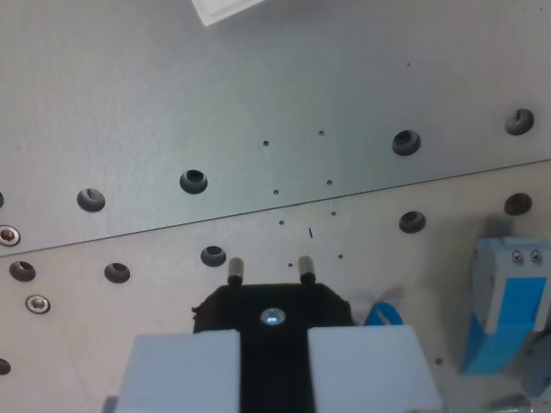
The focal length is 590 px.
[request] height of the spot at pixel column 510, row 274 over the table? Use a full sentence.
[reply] The spot at pixel column 510, row 274 is 1.6 inches above the table.
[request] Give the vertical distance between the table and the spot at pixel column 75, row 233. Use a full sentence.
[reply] The spot at pixel column 75, row 233 is 0.0 inches above the table.
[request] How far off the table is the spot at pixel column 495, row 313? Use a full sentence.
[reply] Relative to the table, the height of the spot at pixel column 495, row 313 is 1.6 inches.
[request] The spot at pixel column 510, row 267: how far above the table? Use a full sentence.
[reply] Relative to the table, the height of the spot at pixel column 510, row 267 is 1.6 inches.
